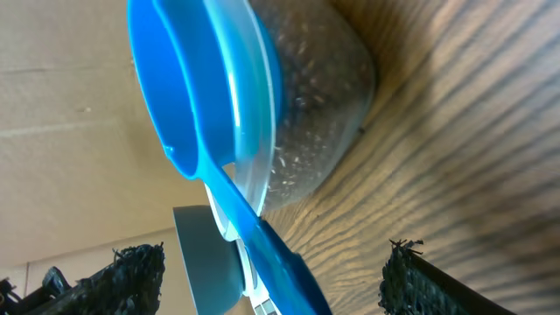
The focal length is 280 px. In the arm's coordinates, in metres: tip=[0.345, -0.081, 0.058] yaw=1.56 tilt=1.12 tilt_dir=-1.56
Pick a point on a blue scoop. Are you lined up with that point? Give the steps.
Blue scoop: at (201, 77)
Where the gripper would land, going straight down: (430, 205)
Offset right in the picture ≈ -0.053 m
Offset up in the picture ≈ 0.051 m
Picture right, in the arm's axes = (cos(yaw), sin(yaw)) = (cos(1.56), sin(1.56)) = (0.011, 1.000)
Picture up, in the arm's axes = (-sin(yaw), cos(yaw)) = (-1.000, 0.011)
Move = offset right * picture right + offset up * picture up = -0.053 * (0.011, 1.000) + 0.051 * (-1.000, 0.011) = (-0.052, -0.052) m
New position = tip + move = (0.345, -0.081) + (-0.052, -0.052) = (0.293, -0.133) m
Length of the move = sqrt((-0.052)^2 + (-0.052)^2) = 0.074 m
Lined up (within 0.02 m)? 0.074 >= 0.02, so no
